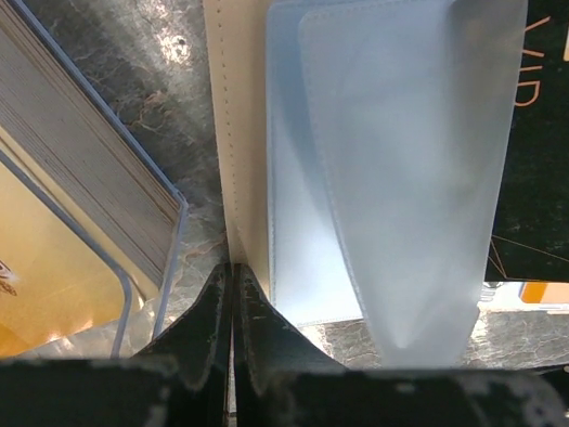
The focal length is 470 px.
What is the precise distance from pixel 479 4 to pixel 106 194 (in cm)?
8.9

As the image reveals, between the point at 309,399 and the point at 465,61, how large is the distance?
0.316ft

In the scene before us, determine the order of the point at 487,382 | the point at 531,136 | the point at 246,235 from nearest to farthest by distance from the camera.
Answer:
the point at 487,382 → the point at 531,136 → the point at 246,235

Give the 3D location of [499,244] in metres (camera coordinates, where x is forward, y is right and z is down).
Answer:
(0.137, 0.059, 0.009)

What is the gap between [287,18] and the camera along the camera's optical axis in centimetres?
10.2

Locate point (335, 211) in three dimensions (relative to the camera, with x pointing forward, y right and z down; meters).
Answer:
(0.130, 0.014, 0.000)

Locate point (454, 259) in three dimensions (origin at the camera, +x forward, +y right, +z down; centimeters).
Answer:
(14.1, 4.9, 1.3)

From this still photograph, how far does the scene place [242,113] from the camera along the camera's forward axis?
0.381 ft

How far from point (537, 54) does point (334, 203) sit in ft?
0.184

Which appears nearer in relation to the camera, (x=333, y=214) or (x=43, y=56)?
(x=43, y=56)

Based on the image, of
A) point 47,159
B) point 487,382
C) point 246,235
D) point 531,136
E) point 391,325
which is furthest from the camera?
point 391,325

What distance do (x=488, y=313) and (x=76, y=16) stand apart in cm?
15.2

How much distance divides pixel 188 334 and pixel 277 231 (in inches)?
2.01

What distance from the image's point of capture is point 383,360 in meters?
0.176

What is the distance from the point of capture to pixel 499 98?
11.2 centimetres

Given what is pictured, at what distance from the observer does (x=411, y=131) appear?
0.116 meters

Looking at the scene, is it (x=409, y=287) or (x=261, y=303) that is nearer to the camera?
(x=261, y=303)

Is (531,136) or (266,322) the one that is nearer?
(266,322)

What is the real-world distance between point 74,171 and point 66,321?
0.131 ft

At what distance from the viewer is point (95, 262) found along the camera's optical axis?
100 millimetres

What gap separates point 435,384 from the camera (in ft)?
0.110

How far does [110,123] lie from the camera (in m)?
0.117

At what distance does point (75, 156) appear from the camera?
0.099m
